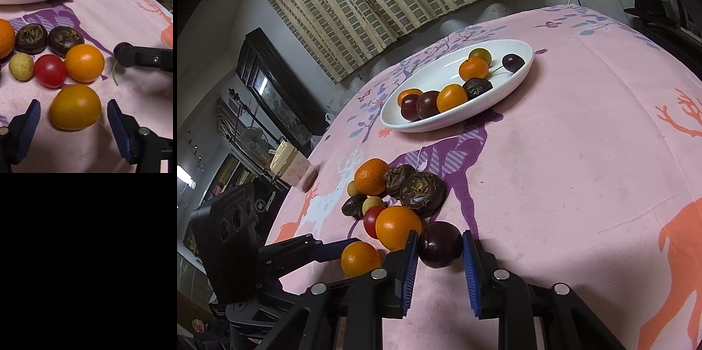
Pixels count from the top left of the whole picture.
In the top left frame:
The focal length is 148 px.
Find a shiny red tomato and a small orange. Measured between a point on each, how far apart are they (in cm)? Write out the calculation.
Shiny red tomato: pixel (50, 70), depth: about 12.4 cm
Small orange: pixel (75, 106), depth: about 10.1 cm
Difference across the image: about 3.2 cm
Depth difference = 12.4 - 10.1 = 2.3 cm
Distance = sqrt(difference across the image^2 + depth difference^2) = sqrt(3.2^2 + 2.3^2) = 3.9 cm
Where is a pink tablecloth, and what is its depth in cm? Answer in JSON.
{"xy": [123, 21], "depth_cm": 24.5}
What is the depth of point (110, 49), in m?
0.193
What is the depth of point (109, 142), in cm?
11.8
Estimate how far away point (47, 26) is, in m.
0.191
